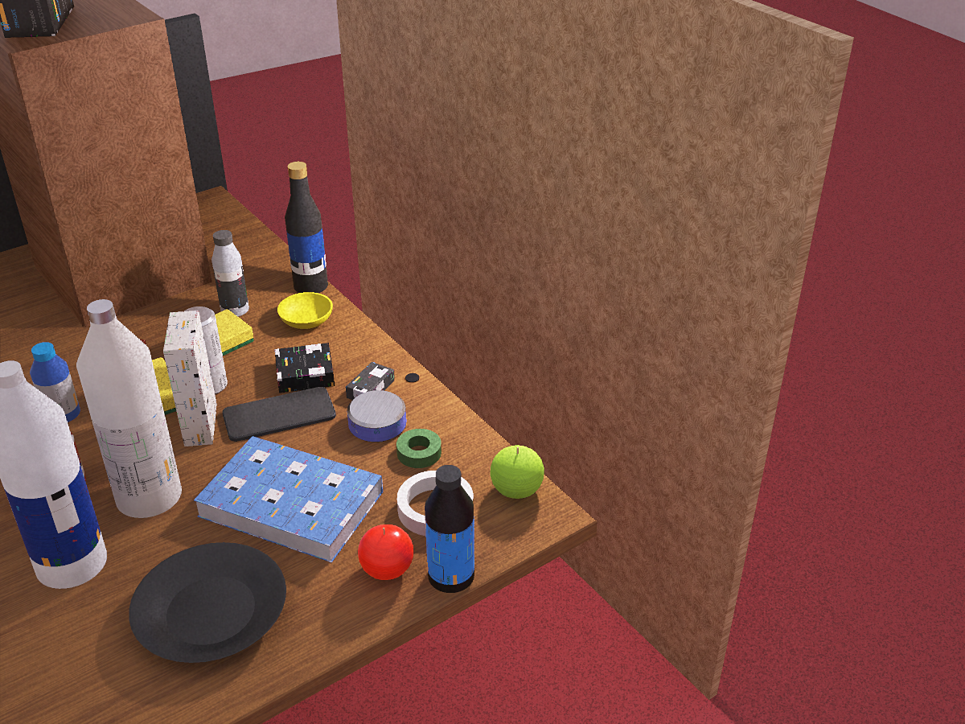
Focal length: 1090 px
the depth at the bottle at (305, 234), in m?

Roughly 1.81 m

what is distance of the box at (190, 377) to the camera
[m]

Roughly 1.49 m

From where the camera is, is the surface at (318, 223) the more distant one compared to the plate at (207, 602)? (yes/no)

Yes

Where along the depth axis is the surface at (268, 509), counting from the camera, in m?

Roughly 1.42 m

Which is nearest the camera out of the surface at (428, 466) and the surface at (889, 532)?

The surface at (428, 466)

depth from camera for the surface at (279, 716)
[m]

Roughly 1.93 m

